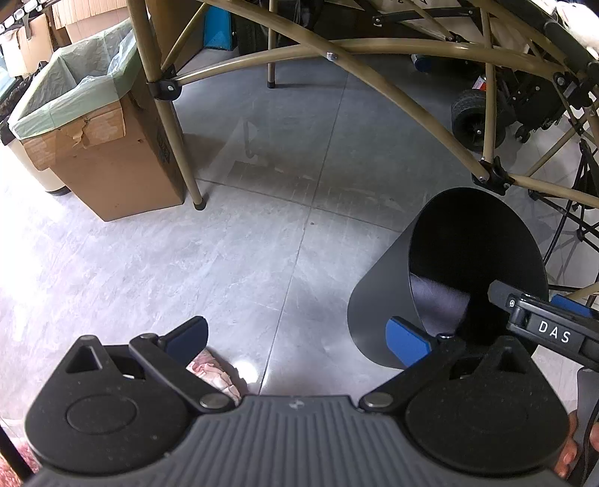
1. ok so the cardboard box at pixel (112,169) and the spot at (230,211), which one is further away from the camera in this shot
The spot at (230,211).
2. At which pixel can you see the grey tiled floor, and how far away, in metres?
(262,243), 0.536 m
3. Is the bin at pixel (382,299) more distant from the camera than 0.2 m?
Yep.
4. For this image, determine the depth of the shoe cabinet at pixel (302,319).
I'd need a view that shows the shoe cabinet, and this one doesn't.
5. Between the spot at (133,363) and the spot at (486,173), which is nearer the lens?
The spot at (133,363).
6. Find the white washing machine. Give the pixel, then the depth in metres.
I can't see the white washing machine here.
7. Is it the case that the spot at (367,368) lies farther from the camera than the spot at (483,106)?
Nope.
